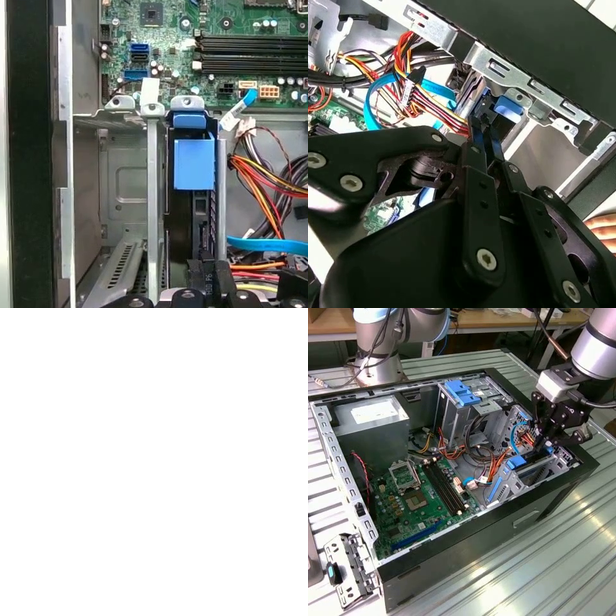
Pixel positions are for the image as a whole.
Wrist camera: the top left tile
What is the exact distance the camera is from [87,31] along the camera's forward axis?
0.269 m

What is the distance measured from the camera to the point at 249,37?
0.286 metres

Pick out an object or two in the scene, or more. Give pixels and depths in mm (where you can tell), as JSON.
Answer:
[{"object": "blue-framed silver metal disk", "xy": [195, 197], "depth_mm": 165}, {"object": "blue ribbon cable", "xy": [292, 247]}]

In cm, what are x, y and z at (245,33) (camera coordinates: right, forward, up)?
(8.9, 29.3, 11.7)

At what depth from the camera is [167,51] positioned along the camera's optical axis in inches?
11.69

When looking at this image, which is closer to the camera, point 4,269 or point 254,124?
point 254,124

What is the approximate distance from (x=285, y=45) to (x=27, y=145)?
9.79 inches

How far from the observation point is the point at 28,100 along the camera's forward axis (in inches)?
5.84

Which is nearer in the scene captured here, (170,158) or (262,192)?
(170,158)

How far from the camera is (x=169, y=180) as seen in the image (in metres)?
0.165

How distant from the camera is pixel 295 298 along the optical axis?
0.333 feet

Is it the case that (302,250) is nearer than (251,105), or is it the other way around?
(302,250)

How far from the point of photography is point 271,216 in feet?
0.794

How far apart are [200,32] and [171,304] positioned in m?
0.241

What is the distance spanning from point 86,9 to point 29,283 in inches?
8.49

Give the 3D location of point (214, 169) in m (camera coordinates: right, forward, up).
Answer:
(0.034, 0.169, -0.008)

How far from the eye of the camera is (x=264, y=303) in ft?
0.347

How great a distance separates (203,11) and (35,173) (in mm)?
229
